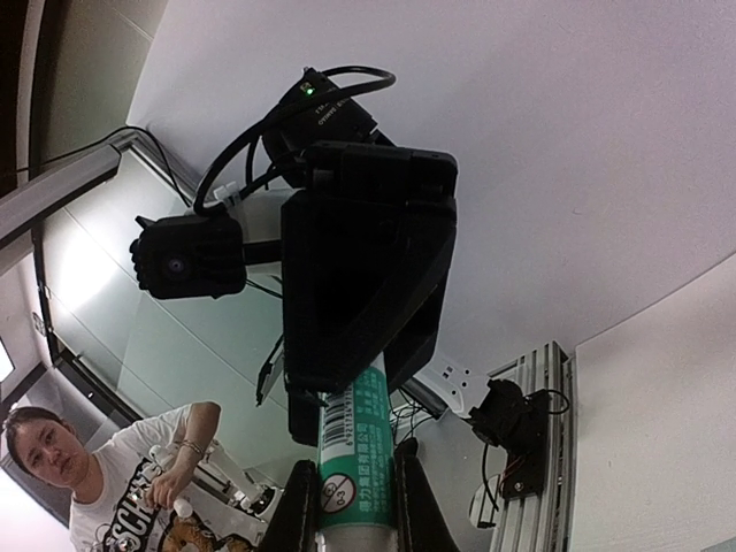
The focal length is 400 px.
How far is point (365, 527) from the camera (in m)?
0.069
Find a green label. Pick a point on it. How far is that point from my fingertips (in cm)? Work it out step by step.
Where the fingertips would meet: at (357, 478), depth ≈ 9.3 cm
Green label: at (357, 451), depth ≈ 8.5 cm
Forward = object depth - fingertip depth = 8.5 - 9.3 = -0.8 cm
Right of the fingertips ≈ 0.0 cm
Down from the fingertips ≈ -1.2 cm
Straight-line distance = √(forward² + right² + down²) = √((-0.8)² + 0.0² + (-1.2)²) = 1.4 cm
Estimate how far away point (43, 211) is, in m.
0.522
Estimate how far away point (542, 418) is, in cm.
56.9
